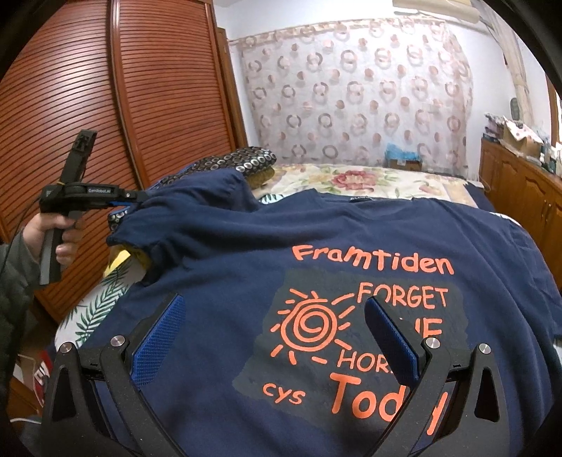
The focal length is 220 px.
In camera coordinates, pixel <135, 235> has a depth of 9.2 inches.
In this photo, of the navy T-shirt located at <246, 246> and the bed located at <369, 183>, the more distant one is the bed.
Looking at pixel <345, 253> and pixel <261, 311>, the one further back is pixel <345, 253>.
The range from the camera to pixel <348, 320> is 6.6 inches.
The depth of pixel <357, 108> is 64.0 inches.
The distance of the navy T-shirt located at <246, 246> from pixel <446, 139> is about 82.1 inches.
